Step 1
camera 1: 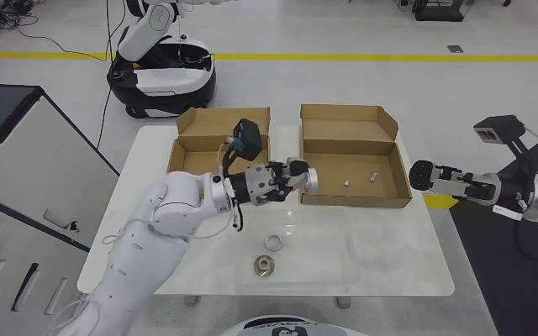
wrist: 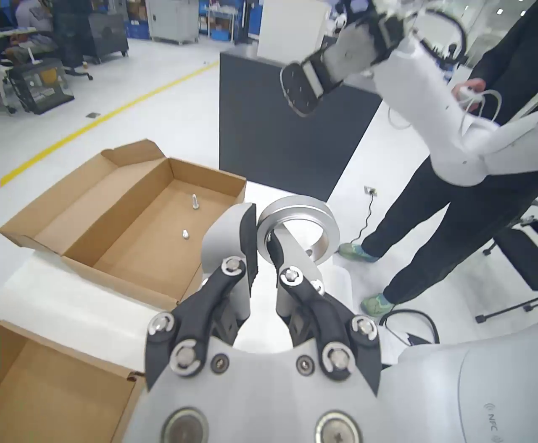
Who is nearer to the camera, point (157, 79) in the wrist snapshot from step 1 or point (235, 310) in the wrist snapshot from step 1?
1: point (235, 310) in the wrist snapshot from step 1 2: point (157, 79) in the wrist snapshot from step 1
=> 1
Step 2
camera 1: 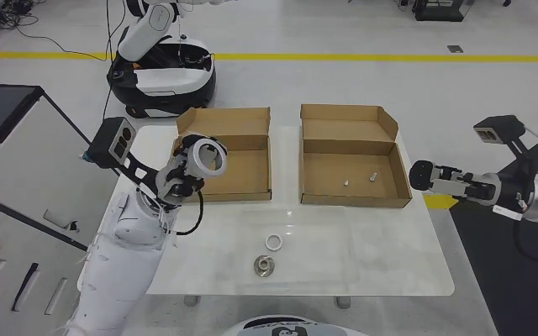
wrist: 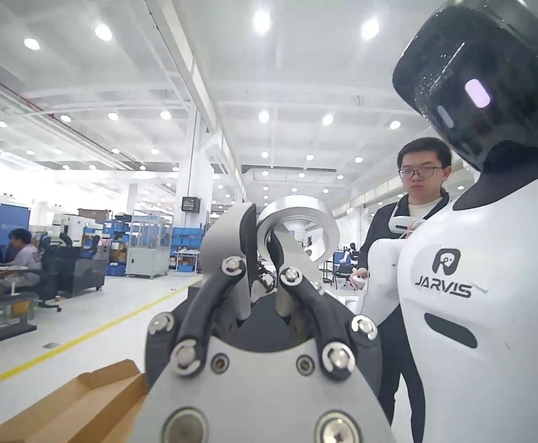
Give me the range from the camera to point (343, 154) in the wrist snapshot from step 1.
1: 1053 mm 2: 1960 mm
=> 1
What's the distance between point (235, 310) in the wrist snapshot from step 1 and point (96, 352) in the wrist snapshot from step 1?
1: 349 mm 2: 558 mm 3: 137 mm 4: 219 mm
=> 1
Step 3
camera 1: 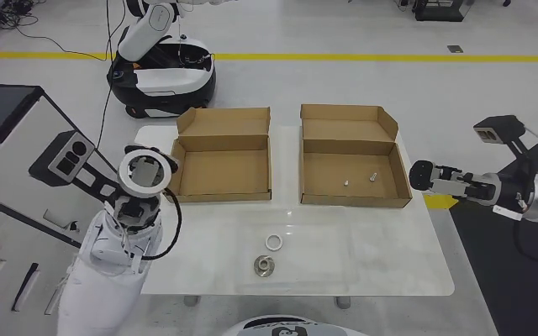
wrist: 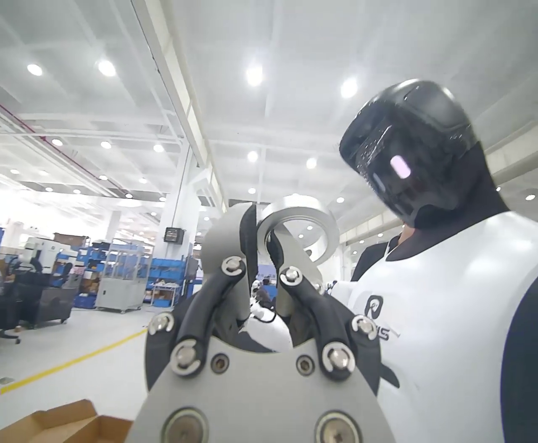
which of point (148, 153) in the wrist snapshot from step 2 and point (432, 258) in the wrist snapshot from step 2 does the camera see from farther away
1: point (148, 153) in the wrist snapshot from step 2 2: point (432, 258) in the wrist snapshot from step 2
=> 1
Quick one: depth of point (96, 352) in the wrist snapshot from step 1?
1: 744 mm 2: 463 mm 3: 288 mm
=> 3
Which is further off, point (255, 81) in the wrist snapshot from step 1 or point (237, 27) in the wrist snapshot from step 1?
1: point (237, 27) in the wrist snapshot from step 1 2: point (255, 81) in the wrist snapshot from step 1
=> 1
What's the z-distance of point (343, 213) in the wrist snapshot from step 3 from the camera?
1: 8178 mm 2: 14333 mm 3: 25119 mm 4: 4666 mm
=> 1
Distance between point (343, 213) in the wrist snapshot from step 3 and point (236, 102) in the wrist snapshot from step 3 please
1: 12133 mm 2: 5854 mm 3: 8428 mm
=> 2
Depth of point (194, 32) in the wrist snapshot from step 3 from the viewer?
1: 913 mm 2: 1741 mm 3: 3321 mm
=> 3
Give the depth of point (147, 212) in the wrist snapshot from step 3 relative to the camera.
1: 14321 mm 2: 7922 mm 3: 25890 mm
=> 2
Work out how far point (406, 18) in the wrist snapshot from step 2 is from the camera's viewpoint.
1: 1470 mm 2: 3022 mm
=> 2
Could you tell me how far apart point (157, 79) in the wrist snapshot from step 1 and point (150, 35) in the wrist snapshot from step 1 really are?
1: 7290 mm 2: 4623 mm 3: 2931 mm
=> 3
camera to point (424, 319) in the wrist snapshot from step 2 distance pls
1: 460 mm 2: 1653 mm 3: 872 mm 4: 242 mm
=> 4
